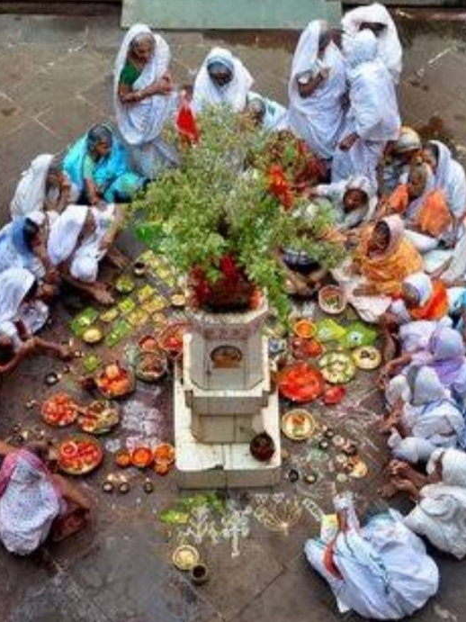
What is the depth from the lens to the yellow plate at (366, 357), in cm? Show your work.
Edge pixels: (351, 355), (381, 355)
Actual span across the view: about 25.9 cm
Span in the image = 381 - 351 = 30 px
Focal length: about 1010 px
Distance from the camera = focal length * actual span / span in the image = 1010 * 25.9 / 30 = 872.0 cm
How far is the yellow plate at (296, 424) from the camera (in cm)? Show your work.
Edge pixels: (280, 424), (317, 424)
Actual span across the view: about 29.3 cm
Span in the image = 317 - 280 = 37 px
Distance from the camera = focal length * actual span / span in the image = 1010 * 29.3 / 37 = 799.8 cm
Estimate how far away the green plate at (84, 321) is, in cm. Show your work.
Edge pixels: (71, 331), (96, 310)
Actual span across the view: about 29.1 cm
Span in the image = sqrt((96 - 71)^2 + (331 - 310)^2) = 33 px
Distance from the camera = focal length * actual span / span in the image = 1010 * 29.1 / 33 = 890.6 cm
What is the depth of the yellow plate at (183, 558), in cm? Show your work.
Edge pixels: (170, 558), (200, 558)
Actual span across the view: about 22.2 cm
Span in the image = 200 - 170 = 30 px
Distance from the camera = focal length * actual span / span in the image = 1010 * 22.2 / 30 = 747.4 cm
